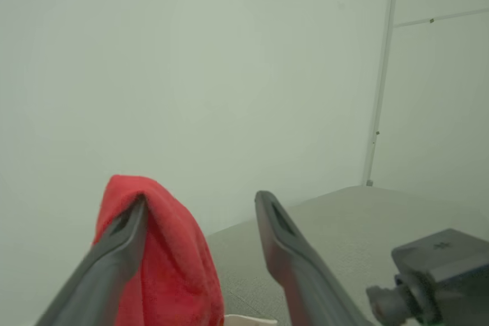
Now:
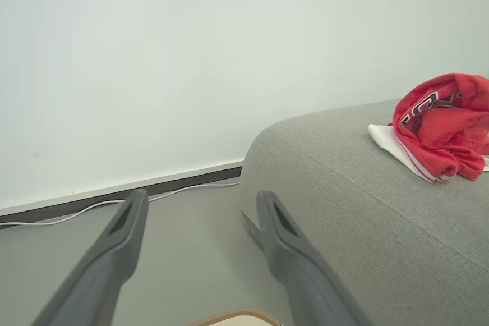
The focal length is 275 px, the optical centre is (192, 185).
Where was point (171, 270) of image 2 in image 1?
out of view
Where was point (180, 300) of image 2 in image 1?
out of view
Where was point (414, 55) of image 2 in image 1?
[293, 168]
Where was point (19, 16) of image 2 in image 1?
out of view
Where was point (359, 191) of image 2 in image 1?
[247, 310]
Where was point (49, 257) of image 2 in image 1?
out of view
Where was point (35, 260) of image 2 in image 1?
out of view
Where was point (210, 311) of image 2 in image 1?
out of view
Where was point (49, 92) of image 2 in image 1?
out of view
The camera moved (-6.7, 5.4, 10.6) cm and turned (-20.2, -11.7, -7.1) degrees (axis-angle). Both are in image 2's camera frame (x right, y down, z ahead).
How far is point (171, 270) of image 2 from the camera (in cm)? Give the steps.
Match in image 1: out of view, so can't triangulate
Depth by eye ≈ 65.3 cm
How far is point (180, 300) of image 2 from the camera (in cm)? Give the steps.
Match in image 1: out of view, so can't triangulate
Depth by eye ≈ 59.0 cm
